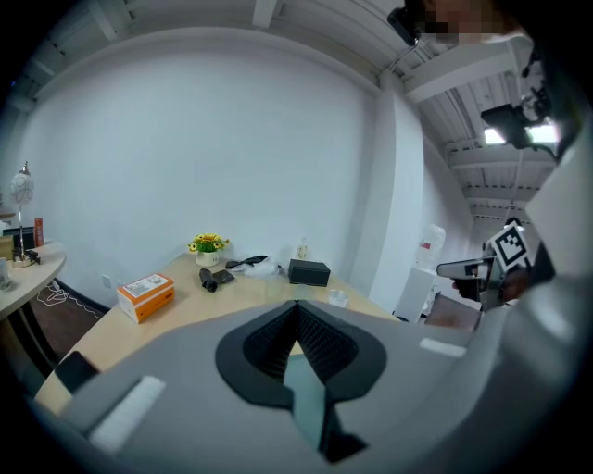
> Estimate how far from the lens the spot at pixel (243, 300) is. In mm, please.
468
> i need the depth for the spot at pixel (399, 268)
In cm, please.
109.0
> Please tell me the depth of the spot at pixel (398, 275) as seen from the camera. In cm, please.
110.2
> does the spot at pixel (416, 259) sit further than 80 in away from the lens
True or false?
false
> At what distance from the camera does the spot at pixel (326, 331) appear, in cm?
6.8
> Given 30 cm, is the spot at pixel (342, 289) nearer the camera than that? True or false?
false
